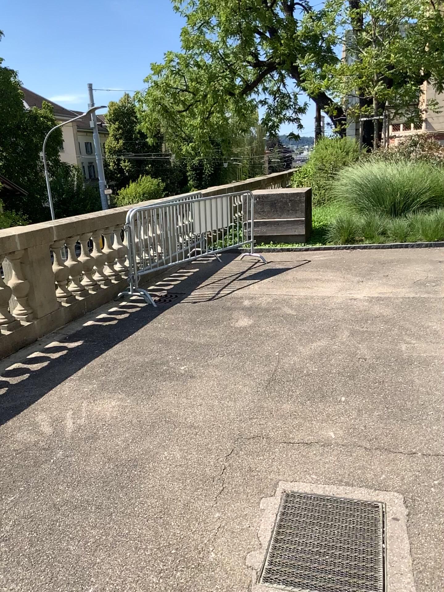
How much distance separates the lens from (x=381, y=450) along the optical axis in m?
2.57

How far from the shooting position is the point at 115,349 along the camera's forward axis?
445 centimetres

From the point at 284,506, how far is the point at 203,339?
2.40m

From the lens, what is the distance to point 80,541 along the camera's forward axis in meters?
2.13

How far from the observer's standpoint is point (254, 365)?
3.85 metres

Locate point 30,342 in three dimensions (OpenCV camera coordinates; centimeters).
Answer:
(-187, 52, 483)

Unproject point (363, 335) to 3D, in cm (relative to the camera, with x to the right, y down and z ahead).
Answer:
(123, 40, 425)

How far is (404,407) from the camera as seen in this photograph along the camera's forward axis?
9.78 ft

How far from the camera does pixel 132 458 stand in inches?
107

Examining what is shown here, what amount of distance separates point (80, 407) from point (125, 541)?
141 cm

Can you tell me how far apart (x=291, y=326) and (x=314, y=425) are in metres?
1.88

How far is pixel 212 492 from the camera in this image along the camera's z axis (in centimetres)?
237

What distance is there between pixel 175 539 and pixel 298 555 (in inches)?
20.5

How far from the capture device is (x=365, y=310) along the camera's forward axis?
4.91 meters

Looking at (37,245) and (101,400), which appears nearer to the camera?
(101,400)

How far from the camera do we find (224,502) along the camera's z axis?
230cm

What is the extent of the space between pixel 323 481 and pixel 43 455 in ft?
5.17

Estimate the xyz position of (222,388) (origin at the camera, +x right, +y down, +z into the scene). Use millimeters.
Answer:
(7, 704, 3498)

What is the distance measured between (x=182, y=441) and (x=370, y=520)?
114 cm
